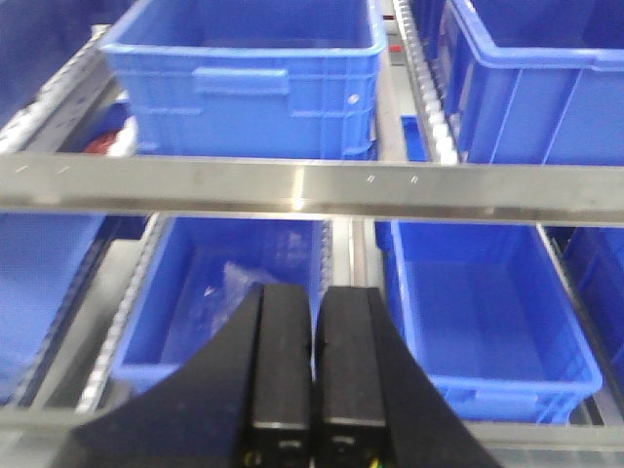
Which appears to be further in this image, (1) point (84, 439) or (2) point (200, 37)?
(2) point (200, 37)

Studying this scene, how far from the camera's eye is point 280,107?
58.8cm

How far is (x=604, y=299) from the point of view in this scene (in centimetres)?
95.7

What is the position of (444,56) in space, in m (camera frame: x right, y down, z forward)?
(0.220, -0.240, 0.742)

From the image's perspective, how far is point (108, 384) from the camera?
872 millimetres

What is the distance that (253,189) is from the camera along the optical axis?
2.119ft

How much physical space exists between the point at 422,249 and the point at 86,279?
2.551 ft

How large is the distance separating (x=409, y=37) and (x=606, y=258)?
1.887 feet

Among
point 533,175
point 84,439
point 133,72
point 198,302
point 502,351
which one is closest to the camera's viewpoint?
point 84,439

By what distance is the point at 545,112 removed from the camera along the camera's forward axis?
0.57 metres

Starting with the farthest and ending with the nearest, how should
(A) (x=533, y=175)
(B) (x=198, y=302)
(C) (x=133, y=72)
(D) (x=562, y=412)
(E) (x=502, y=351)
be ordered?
(B) (x=198, y=302)
(E) (x=502, y=351)
(D) (x=562, y=412)
(A) (x=533, y=175)
(C) (x=133, y=72)

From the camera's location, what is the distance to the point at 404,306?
92.1cm

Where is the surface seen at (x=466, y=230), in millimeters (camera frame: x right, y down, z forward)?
(396, 43, 1152)

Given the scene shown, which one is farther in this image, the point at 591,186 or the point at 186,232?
the point at 186,232

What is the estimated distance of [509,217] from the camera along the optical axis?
659mm

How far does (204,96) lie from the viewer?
586 mm

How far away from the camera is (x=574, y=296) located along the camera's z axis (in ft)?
3.44

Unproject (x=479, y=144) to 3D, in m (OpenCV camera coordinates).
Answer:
(0.224, -0.085, 0.606)

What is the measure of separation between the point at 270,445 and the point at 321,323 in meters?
0.03

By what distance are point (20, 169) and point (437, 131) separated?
1.841 ft

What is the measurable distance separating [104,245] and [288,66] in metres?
0.69

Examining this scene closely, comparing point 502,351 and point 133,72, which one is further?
point 502,351

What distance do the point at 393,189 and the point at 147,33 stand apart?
16.35 inches
